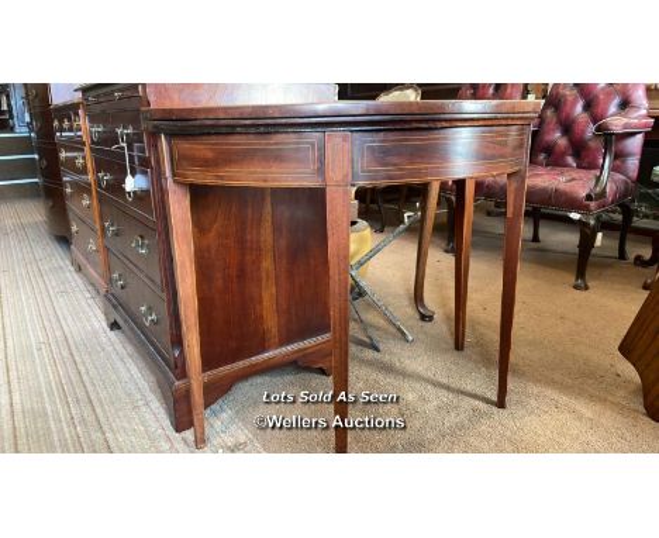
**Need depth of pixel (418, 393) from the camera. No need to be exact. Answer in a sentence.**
Looking through the camera, pixel (418, 393) is about 1.91 meters away.

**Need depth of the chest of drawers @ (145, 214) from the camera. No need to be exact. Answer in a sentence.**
Looking through the camera, the chest of drawers @ (145, 214) is about 1.76 meters away.

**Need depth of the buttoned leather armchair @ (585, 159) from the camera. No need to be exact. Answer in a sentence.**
Looking through the camera, the buttoned leather armchair @ (585, 159) is about 3.04 meters away.

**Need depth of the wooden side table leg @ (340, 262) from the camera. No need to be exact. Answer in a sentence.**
Looking through the camera, the wooden side table leg @ (340, 262) is about 1.39 meters away.

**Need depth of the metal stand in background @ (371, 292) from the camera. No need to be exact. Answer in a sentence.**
Looking through the camera, the metal stand in background @ (371, 292) is about 2.23 meters away.

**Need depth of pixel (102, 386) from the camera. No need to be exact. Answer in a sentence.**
Looking through the camera, pixel (102, 386) is about 1.98 meters away.

